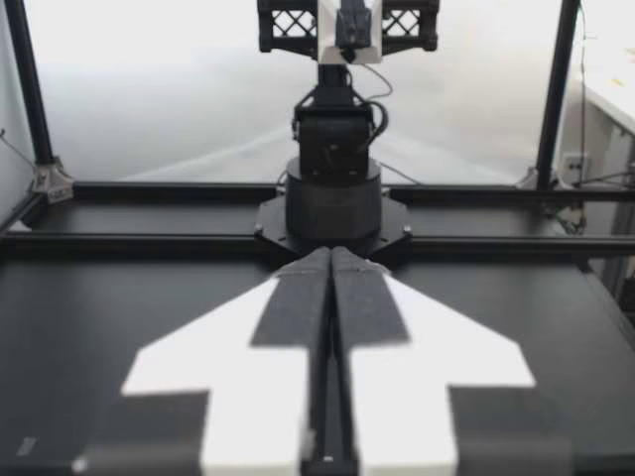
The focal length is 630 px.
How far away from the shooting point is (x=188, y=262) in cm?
77.3

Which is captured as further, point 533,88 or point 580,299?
point 533,88

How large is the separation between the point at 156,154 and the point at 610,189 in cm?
70.0

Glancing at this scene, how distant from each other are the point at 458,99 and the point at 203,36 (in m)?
0.387

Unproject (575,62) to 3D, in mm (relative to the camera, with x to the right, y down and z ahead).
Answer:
(336, -243, 892)

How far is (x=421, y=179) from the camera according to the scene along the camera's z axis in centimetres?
101.6

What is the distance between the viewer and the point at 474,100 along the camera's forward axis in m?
0.948

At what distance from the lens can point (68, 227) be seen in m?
0.848

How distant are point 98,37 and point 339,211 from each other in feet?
1.533

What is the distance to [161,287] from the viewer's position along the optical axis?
72.3 cm

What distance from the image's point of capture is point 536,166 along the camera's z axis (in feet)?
3.082

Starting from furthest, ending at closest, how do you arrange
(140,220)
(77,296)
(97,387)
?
(140,220), (77,296), (97,387)

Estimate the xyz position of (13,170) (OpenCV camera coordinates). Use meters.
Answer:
(-0.448, -0.090, 0.874)

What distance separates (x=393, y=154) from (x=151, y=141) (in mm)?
383

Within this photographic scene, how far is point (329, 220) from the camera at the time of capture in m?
0.731

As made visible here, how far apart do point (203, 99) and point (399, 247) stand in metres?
0.409

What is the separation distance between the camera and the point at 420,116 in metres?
0.973

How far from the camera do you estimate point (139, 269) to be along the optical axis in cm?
75.7

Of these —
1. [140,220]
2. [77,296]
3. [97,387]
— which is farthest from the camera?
[140,220]

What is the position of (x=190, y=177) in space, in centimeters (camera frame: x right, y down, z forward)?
(-23.8, -9.4, 103.0)

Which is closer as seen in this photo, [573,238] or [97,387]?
[97,387]

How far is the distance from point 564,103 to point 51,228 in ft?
2.389

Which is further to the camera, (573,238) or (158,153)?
(158,153)
